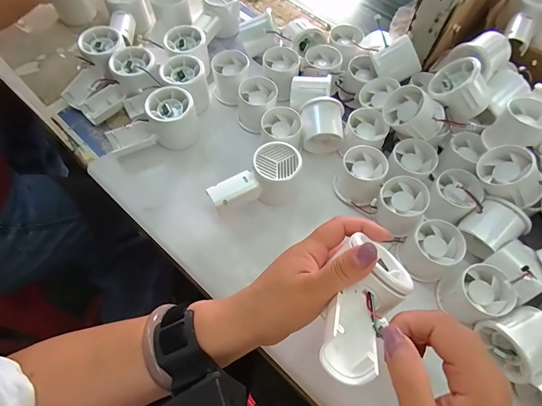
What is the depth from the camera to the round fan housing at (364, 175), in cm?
41.2
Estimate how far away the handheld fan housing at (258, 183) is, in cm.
39.8
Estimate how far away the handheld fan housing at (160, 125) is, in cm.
43.6
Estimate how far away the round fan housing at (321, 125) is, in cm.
44.4
